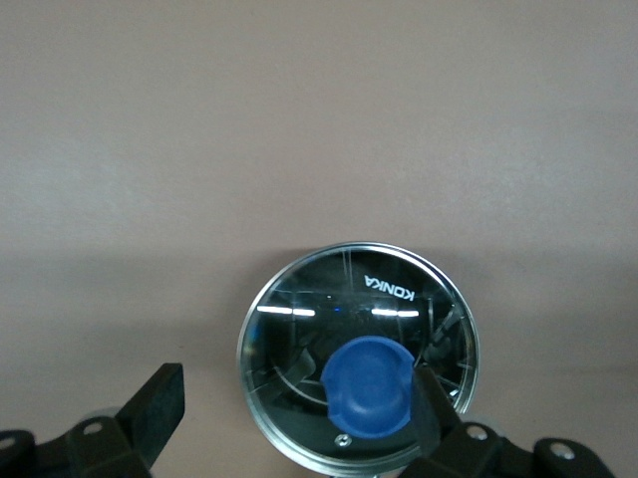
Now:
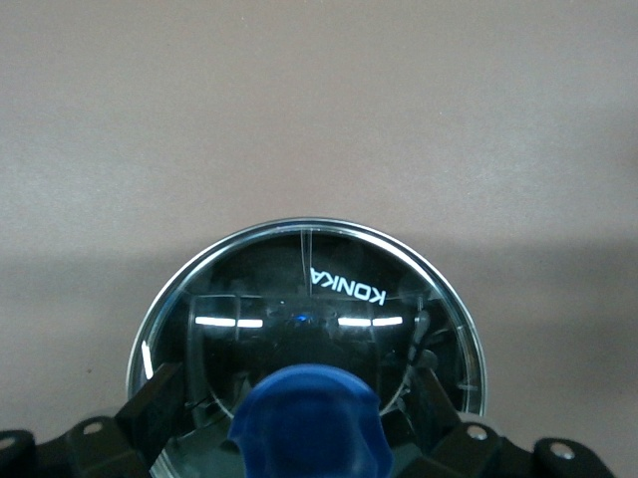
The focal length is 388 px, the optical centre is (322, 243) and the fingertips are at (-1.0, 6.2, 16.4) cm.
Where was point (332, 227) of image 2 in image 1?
[378, 248]
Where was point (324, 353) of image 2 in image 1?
[371, 333]
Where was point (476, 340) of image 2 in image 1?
[474, 329]
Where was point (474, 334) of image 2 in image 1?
[473, 325]
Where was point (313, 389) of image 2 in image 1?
[374, 351]
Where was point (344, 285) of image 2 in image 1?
[387, 287]
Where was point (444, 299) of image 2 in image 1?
[453, 298]
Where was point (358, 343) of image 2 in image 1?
[394, 326]
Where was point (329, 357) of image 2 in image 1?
[378, 333]
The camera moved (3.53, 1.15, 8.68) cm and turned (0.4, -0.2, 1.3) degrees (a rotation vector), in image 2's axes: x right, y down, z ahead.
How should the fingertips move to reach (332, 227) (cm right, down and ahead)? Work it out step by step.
Same point in image 1: (378, 248)
Lens distortion: small
Corrected for the turn = (378, 248) rotated by (-0.4, 0.2, -1.3) degrees = (380, 249)
Parallax in x = 380 - 332 = 48 px
Pixels from centre = 380 - 322 = 58 px
Depth = (focal length * move right - pixels from centre * move ahead) / parallax = (388 * 3.53 - 58 * 8.68) / 48 = (1369.64 - 503.44) / 48 = 866.2 / 48 = 18.0 cm
Right of the camera = (x - centre x) * depth / focal length = (332 - 322) * 18.0 / 388 = 0.5 cm
Down from the camera = (y - centre y) * depth / focal length = (227 - 243) * 18.0 / 388 = -0.7 cm
Offset = (right, down, depth) - fingertips = (0.5, -0.7, 18.0) - (-1.0, 6.2, 16.4) = (1.5, -6.9, 1.6) cm
Between the fingers? no
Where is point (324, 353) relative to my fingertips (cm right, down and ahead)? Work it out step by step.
Same point in image 1: (371, 333)
Lens distortion: small
Corrected for the turn = (371, 333) rotated by (-0.4, 0.2, -1.3) degrees = (375, 335)
Parallax in x = 375 - 324 = 51 px
Pixels from centre = 375 - 322 = 53 px
Depth = (focal length * move right - pixels from centre * move ahead) / parallax = (388 * 3.53 - 53 * 8.68) / 51 = (1369.64 - 460.04) / 51 = 909.6 / 51 = 17.8 cm
Right of the camera = (x - centre x) * depth / focal length = (324 - 322) * 17.8 / 388 = 0.1 cm
Down from the camera = (y - centre y) * depth / focal length = (353 - 243) * 17.8 / 388 = 5.0 cm
Offset = (right, down, depth) - fingertips = (0.1, 5.0, 17.8) - (-1.0, 6.2, 16.4) = (1.1, -1.2, 1.4) cm
Between the fingers? maybe
